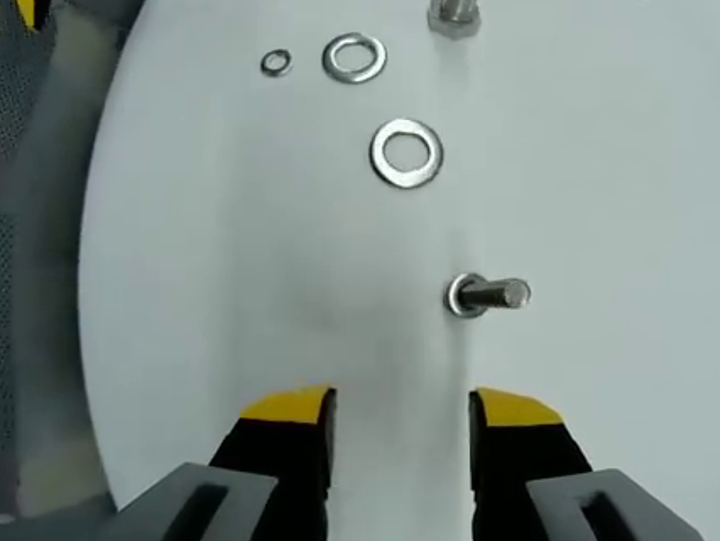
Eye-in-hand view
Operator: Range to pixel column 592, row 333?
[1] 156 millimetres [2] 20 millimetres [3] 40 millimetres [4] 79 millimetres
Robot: [1] 156 millimetres
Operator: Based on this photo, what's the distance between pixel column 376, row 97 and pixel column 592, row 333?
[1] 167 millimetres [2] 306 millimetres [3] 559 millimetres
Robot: [1] 167 millimetres
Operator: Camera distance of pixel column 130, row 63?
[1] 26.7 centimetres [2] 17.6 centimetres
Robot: [2] 17.6 centimetres
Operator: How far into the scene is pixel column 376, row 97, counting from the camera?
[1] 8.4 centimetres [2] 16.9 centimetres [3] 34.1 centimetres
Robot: [2] 16.9 centimetres
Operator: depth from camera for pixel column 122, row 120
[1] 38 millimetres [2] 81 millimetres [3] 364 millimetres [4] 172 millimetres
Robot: [4] 172 millimetres
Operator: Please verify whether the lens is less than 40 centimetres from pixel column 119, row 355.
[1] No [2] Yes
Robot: [2] Yes
